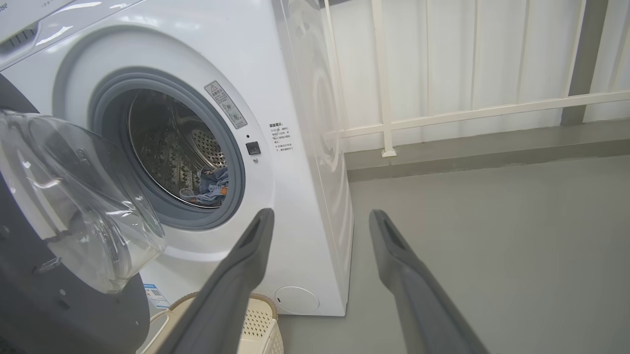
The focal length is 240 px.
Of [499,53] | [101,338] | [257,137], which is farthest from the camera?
[499,53]

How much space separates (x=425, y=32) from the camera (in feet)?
3.548

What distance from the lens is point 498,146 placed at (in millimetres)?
1125

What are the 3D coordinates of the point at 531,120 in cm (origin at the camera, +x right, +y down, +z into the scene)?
(114.3, -39.5, 121.1)

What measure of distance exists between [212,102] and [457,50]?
3.946 ft

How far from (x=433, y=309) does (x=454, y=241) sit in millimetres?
835

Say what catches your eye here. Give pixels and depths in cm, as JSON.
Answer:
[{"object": "white railing", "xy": [467, 115], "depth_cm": 118.2}, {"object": "low raised kerb", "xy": [467, 152], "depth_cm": 114.4}]

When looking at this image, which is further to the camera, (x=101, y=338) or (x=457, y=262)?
(x=457, y=262)

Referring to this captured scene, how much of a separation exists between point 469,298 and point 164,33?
2.698 ft

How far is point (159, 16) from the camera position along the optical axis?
339 mm

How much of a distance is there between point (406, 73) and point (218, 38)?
1102mm

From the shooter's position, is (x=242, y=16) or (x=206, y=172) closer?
(x=242, y=16)

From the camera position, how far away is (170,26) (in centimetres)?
34.0

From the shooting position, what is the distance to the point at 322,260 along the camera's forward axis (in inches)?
20.17

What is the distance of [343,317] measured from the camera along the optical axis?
618 millimetres

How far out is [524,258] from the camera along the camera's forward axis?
64.9cm

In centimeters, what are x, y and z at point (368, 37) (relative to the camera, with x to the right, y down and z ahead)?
(26.7, -75.8, 113.4)

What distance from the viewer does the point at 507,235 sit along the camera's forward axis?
2.421 feet
